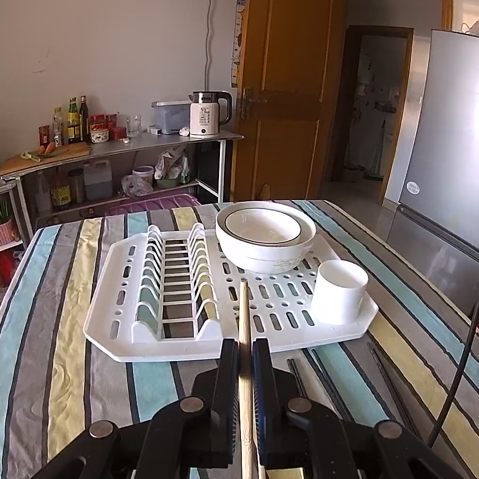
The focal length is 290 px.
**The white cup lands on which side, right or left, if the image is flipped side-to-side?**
left

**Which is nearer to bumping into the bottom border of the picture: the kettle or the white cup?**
the white cup

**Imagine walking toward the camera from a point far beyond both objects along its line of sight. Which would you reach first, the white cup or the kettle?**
the kettle

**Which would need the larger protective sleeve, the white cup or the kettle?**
the kettle

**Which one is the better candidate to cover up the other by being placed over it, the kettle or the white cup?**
the kettle

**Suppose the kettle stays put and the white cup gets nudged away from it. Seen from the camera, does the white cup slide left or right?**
right

